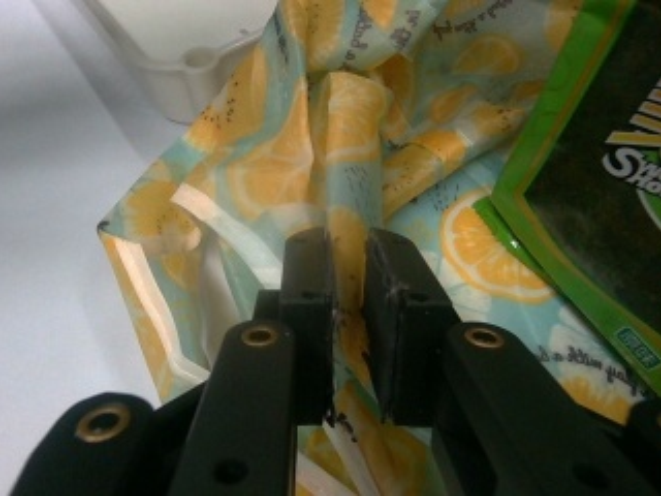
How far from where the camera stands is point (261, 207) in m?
0.127

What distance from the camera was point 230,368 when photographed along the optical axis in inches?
2.51

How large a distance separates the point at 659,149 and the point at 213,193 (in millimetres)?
118

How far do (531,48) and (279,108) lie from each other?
0.415ft

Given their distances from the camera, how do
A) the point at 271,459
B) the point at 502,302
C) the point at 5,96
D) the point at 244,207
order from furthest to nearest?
the point at 5,96, the point at 502,302, the point at 244,207, the point at 271,459

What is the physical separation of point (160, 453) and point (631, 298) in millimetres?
143

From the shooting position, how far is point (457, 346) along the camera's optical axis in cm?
7.1

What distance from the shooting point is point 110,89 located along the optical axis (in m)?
0.234

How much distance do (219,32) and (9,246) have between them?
16.5cm

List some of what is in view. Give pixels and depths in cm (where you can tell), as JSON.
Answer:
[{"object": "white tray", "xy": [182, 40]}, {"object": "lemon-print bag", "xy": [205, 218]}, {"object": "green snack pack", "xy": [649, 156], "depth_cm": 12.1}]

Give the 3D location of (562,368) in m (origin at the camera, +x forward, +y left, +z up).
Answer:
(0.155, -0.078, -0.041)

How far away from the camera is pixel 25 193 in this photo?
19.7cm

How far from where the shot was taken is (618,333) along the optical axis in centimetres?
15.2

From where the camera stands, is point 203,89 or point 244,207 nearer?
point 244,207

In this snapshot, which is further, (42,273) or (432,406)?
(42,273)

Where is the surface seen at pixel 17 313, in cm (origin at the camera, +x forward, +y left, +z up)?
(16.6, 12.2, -2.5)

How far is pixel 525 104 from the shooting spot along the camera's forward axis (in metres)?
0.199

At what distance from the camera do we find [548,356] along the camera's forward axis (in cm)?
15.8
